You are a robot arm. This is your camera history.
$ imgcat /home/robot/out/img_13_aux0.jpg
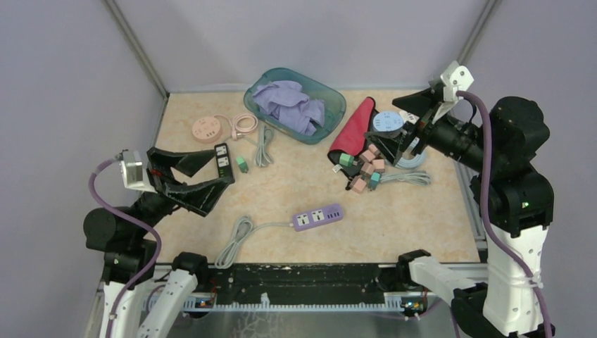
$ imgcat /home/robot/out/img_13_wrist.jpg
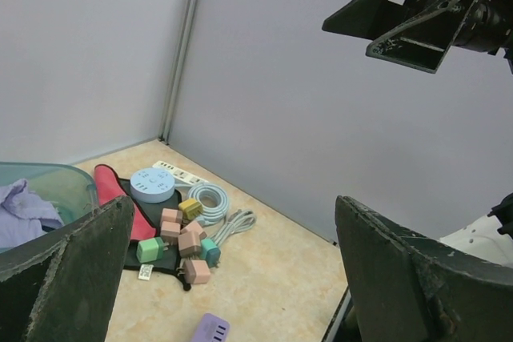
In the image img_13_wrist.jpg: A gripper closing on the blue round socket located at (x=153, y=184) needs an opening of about 4.1 inches.
